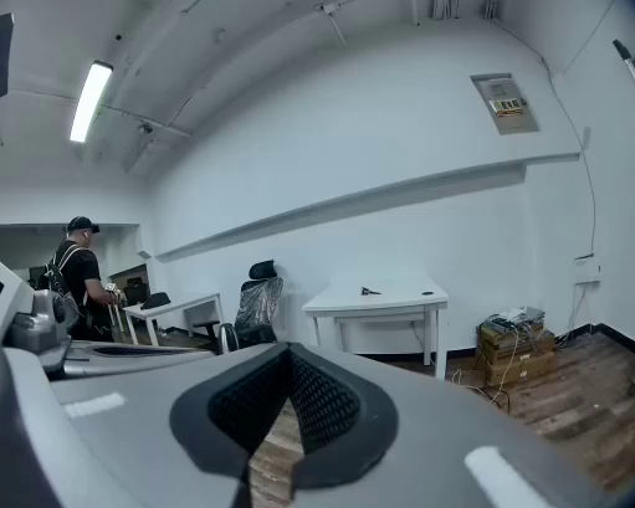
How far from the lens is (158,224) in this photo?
2622 millimetres

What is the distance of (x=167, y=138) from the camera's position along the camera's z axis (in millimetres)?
2066

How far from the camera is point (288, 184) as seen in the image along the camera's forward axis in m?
1.624

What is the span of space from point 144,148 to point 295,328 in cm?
344.0

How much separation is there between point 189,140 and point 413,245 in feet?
10.469

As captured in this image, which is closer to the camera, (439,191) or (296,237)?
(439,191)

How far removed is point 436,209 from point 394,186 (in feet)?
1.240

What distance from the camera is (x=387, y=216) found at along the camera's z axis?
4.910 feet

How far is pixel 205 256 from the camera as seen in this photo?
7.733 feet

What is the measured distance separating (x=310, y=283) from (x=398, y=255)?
841 millimetres

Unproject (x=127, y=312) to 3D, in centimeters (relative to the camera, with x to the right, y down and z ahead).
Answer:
(-234.6, 75.1, 160.1)

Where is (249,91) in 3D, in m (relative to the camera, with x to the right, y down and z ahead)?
(-0.765, -1.953, 1.715)

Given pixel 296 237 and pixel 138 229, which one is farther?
pixel 138 229

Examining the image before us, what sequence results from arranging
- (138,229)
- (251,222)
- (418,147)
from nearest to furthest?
(418,147), (251,222), (138,229)

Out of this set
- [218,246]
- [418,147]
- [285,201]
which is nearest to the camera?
[418,147]

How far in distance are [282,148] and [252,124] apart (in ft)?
1.825

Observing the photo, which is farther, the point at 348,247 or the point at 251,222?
the point at 251,222

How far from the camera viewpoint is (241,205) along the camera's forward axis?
184.2 centimetres

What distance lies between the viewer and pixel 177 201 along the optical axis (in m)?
2.332

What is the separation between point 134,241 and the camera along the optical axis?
9.661 feet

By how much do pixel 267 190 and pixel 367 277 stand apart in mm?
1223

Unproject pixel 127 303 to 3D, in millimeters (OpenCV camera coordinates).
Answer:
(-3916, 1068, 2698)

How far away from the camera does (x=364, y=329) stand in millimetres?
1617
